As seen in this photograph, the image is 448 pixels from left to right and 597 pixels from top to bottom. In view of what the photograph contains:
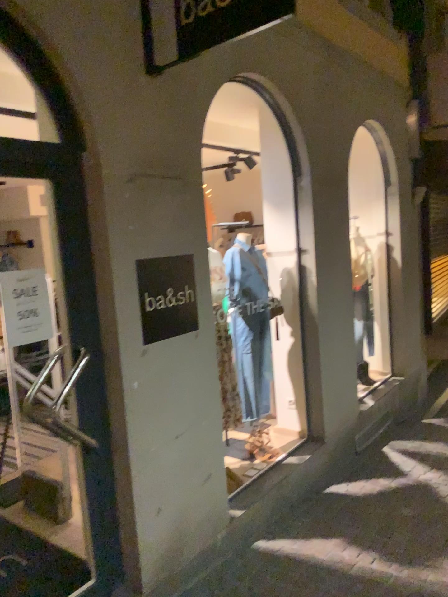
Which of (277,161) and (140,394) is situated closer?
(140,394)

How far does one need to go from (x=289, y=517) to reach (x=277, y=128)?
8.79 ft

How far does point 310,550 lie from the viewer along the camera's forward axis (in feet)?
9.21

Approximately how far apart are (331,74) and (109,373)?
300 centimetres

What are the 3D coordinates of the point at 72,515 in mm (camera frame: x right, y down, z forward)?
(-896, 1329, 2949)

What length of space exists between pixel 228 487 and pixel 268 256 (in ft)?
5.62

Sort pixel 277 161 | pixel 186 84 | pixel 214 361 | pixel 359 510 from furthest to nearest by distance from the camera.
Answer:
1. pixel 277 161
2. pixel 359 510
3. pixel 214 361
4. pixel 186 84

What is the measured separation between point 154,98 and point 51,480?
2.77 metres

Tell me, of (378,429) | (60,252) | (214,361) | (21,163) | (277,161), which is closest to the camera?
(21,163)

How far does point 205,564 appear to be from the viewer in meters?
2.66

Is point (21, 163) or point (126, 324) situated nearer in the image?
point (21, 163)

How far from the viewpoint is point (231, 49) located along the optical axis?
111 inches

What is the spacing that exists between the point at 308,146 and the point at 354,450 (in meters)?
2.60

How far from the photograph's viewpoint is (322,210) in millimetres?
3832

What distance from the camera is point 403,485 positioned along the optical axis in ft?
11.8

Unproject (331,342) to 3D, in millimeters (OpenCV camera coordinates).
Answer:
(861, 404, 3941)

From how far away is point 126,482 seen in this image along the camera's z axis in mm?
2258

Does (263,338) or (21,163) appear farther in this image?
(263,338)

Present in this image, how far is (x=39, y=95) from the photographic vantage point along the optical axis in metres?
2.14

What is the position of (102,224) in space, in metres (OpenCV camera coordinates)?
(-0.52, -0.29, 2.14)

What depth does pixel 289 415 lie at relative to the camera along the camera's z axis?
3.95 m

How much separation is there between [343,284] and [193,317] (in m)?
1.82

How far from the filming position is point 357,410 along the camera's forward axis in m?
4.51
